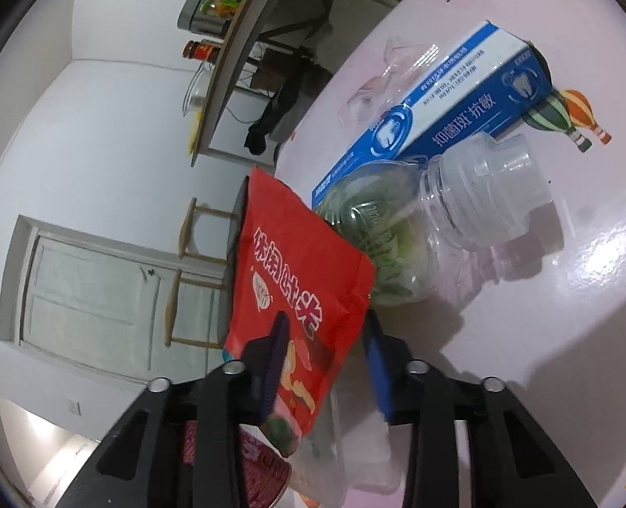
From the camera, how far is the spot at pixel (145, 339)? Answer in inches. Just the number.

52.9

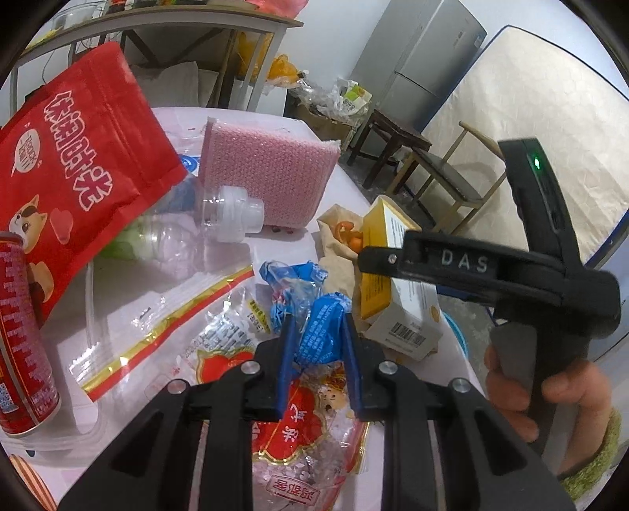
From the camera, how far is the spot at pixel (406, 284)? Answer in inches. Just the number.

6.6

